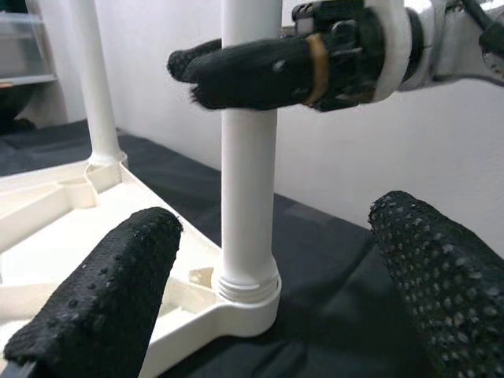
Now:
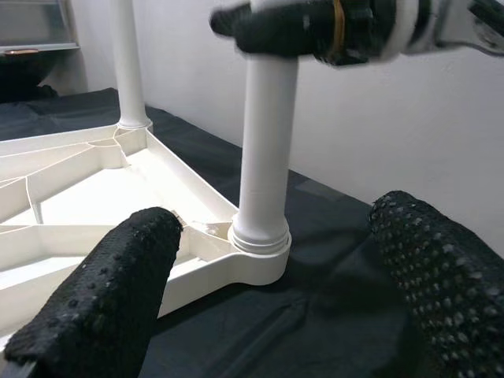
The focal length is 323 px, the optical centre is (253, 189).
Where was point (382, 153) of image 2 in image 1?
[370, 177]
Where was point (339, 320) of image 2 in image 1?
[336, 372]
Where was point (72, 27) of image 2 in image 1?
[49, 60]
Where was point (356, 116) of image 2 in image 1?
[341, 141]
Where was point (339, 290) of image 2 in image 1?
[334, 335]
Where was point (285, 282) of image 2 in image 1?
[276, 331]
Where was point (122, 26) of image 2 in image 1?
[96, 59]
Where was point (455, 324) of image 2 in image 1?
on the gripper
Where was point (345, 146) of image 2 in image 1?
[332, 171]
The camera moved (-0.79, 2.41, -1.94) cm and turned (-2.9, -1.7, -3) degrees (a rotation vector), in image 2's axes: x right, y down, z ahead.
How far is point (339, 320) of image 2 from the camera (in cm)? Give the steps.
Same point in image 1: (336, 372)
Lens distortion: small
Without the rotation = (336, 372) rotated by (2.9, 1.7, 3) degrees = (335, 356)
Disparity in y = 356 − 320 = 36 px
Pixels from centre = 356 − 189 = 167 px
Depth = (focal length × move down − pixels from centre × move ahead) ÷ disparity = (323 × 2.41 − 167 × (-1.94)) ÷ 36 = (778.43 − (-323.98)) ÷ 36 = 1102.41 ÷ 36 = 30.6 cm
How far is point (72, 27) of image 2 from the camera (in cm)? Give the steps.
Same point in image 1: (49, 60)
Lens distortion: small
Without the rotation = (49, 60) rotated by (2.9, 1.7, 3) degrees = (65, 33)
Disparity in x = 65 − 72 = -7 px, too small to triangulate
Depth by eye ≈ 89.5 cm
